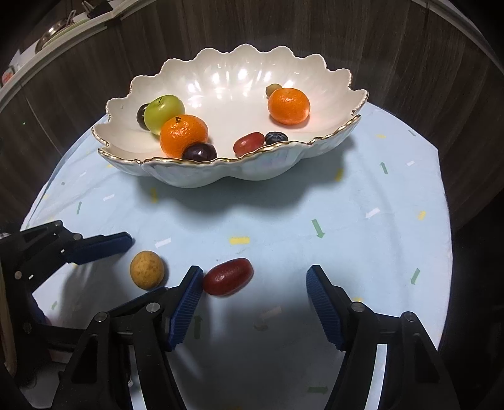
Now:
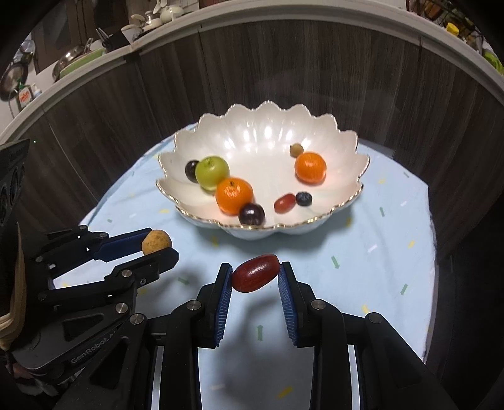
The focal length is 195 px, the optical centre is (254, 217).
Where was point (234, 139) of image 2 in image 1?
[201, 82]
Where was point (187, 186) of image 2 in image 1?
[136, 133]
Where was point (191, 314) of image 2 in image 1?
on the gripper
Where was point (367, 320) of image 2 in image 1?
on the gripper
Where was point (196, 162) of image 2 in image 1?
[147, 105]
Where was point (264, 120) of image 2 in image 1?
[239, 62]
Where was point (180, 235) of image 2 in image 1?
[121, 191]
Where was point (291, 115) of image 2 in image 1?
[271, 57]
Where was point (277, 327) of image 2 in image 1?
[222, 322]
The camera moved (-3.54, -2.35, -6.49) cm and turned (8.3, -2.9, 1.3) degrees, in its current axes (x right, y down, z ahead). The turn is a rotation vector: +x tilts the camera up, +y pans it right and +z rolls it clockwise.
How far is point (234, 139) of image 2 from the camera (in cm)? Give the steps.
Same point in image 1: (201, 82)
Lens distortion: too large to triangulate
Depth by eye ≈ 33.6 cm
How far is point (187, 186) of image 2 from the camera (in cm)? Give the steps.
Same point in image 1: (136, 133)
Lens distortion: too large to triangulate
Depth by eye ≈ 26.7 cm
